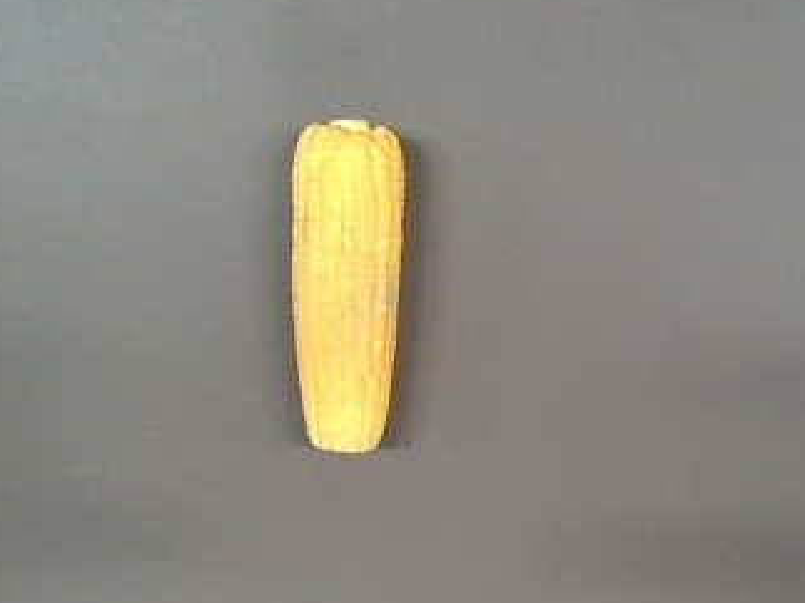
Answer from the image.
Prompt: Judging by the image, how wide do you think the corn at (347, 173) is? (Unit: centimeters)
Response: It's about 4.8 centimeters across.

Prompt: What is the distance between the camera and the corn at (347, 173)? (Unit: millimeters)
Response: That's 424 millimeters.

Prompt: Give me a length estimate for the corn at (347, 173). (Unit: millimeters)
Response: Looks like 153 millimeters.

